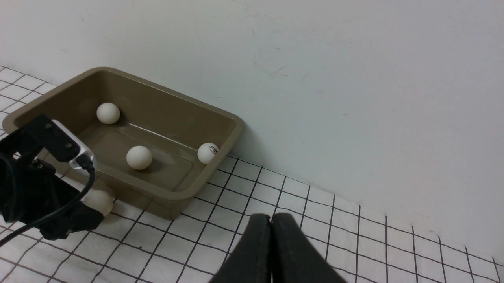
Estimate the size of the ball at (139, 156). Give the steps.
True size ≈ 4.0 cm
Edge pixels: (139, 146), (139, 169)
Size in the image = 169 - 146 = 23 px
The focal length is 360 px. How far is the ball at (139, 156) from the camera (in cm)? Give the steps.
Depth = focal length · true size / size in the image = 360 · 4.0 / 23 = 62.6 cm
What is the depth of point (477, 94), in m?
0.47
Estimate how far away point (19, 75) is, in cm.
74.2
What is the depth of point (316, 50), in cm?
50.8
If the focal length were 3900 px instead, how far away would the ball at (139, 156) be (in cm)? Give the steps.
Depth = focal length · true size / size in the image = 3900 · 4.0 / 23 = 678.3 cm
